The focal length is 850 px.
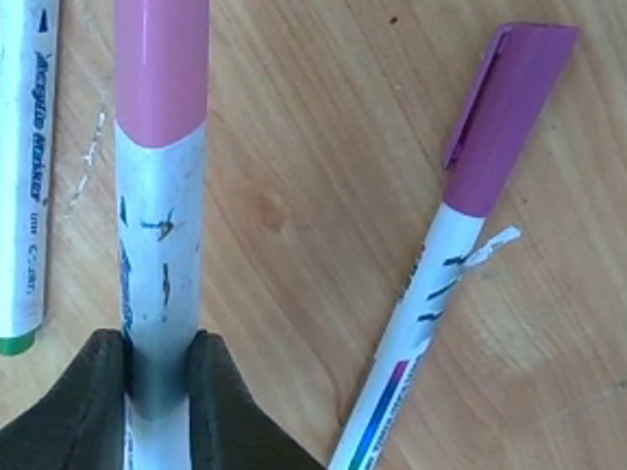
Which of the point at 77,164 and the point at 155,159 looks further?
the point at 77,164

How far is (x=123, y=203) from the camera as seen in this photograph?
0.388ft

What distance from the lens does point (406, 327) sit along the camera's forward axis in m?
0.20

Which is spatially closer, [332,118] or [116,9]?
[116,9]

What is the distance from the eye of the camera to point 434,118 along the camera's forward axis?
187 millimetres

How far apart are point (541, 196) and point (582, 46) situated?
3.3 centimetres

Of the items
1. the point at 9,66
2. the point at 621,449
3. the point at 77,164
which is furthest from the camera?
the point at 621,449

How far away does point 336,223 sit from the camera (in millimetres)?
195

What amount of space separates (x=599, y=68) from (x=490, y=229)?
4.1 centimetres

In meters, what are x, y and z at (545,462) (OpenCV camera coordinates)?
(0.059, 0.058, 0.225)

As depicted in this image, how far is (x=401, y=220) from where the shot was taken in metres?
0.20

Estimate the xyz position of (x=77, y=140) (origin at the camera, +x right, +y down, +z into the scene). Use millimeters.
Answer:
(-52, -21, 184)

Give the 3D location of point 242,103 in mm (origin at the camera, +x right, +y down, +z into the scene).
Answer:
(-15, -28, 183)

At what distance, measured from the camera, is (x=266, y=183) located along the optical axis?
0.625 ft

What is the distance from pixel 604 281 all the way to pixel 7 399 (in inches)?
5.84

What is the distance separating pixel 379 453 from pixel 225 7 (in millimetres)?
118

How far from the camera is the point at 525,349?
0.693 feet

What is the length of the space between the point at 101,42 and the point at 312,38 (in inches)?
1.75

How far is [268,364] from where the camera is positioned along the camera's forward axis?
210 mm

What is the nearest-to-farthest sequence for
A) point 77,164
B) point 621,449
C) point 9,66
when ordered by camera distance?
point 9,66 < point 77,164 < point 621,449

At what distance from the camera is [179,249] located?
0.400 ft

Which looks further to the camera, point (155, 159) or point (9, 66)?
point (9, 66)
